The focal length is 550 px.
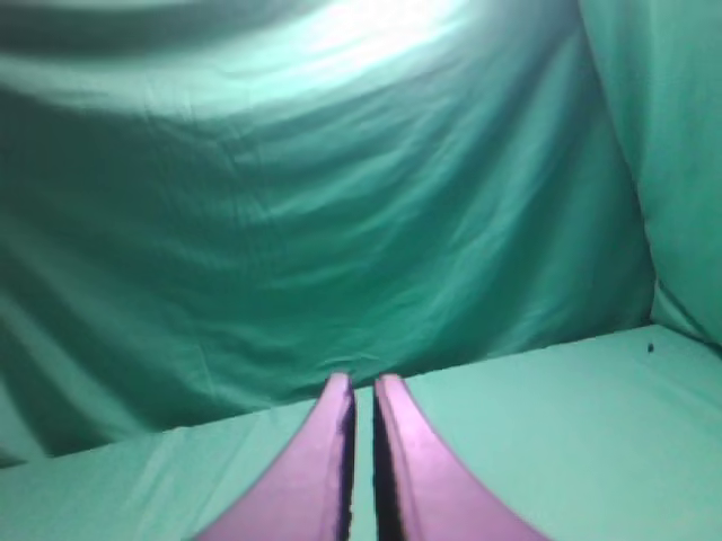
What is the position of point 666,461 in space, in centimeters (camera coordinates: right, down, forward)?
(24.2, 16.9, 44.7)

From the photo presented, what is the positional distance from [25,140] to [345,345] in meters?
0.491

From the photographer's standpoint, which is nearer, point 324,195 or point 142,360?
point 324,195

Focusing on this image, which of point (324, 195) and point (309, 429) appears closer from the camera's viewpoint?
point (309, 429)

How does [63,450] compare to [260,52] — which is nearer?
[260,52]

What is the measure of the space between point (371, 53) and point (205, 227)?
0.305 metres

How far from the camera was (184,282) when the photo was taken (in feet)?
2.500

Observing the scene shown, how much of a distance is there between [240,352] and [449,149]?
40.6 cm

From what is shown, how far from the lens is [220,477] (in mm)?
626

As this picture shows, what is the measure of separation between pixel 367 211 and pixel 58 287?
17.53 inches

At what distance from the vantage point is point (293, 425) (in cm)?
69.9

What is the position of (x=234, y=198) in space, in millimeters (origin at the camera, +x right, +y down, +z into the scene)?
(-166, -66, 713)

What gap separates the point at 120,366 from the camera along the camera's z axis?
80.5cm

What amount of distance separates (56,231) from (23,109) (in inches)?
6.32

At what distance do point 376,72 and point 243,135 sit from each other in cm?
17.9

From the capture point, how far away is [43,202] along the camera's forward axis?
73.5 cm

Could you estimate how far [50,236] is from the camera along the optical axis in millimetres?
755

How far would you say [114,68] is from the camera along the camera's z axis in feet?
2.233

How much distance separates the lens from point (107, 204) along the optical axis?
2.394ft

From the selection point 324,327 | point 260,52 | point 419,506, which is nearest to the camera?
point 419,506

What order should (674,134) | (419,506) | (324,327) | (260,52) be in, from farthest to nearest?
(324,327)
(260,52)
(674,134)
(419,506)

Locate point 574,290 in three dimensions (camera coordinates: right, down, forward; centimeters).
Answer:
(26.9, 5.1, 70.7)

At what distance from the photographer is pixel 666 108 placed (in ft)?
1.889
